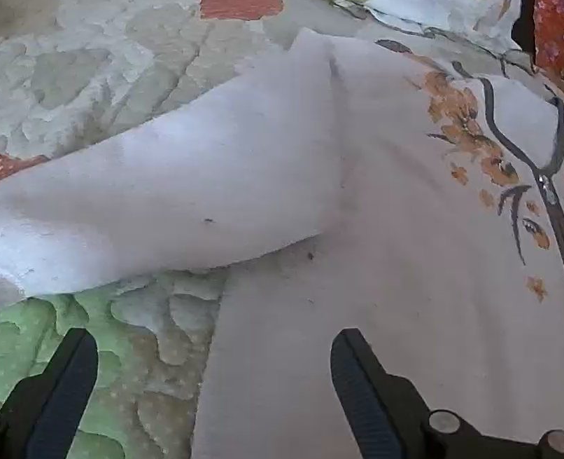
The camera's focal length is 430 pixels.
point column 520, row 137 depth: 33.5 cm
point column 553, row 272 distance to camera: 24.7 cm
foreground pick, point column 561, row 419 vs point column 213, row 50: point column 561, row 419
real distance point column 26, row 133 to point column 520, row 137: 38.1 cm
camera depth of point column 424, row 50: 40.0 cm
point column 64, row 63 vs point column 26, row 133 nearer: point column 26, row 133
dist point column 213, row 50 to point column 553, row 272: 29.4 cm
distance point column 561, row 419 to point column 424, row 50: 35.6 cm
